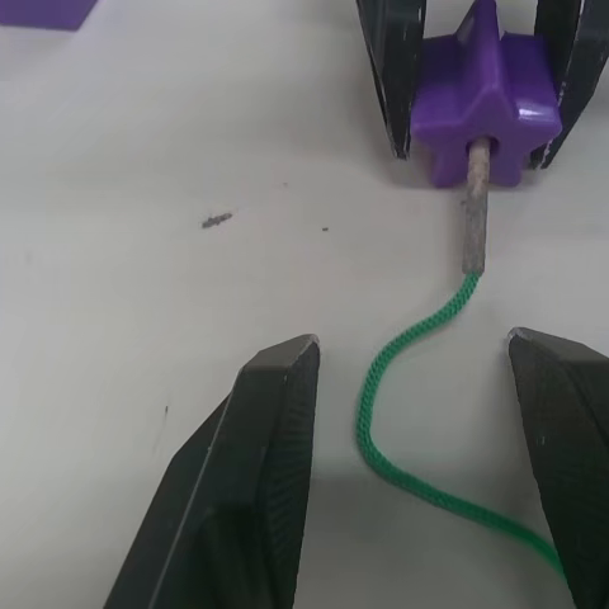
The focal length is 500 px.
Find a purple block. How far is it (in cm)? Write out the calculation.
Pixel: (487, 85)
Endpoints: (418, 93), (555, 93)
Size in pixels = 555 − 418 = 137 px
Real size ≈ 2.9 cm
Distance = focal length × real size ÷ size in pixels = 500 × 2.9 ÷ 137 = 10.6 cm
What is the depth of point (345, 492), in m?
0.088
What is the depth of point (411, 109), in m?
0.107
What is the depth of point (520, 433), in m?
0.094
